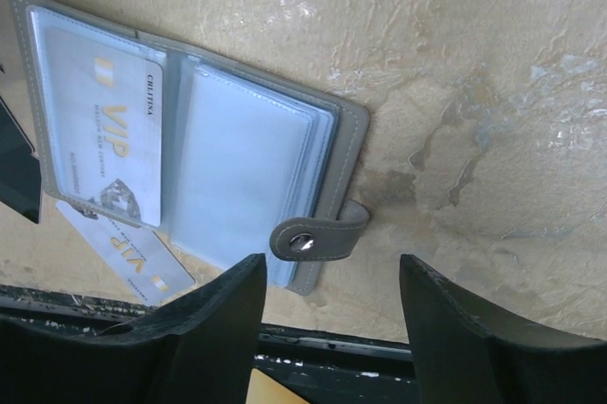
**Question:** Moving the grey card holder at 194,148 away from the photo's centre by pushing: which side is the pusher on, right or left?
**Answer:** right

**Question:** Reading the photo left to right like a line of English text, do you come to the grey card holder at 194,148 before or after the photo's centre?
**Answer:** before

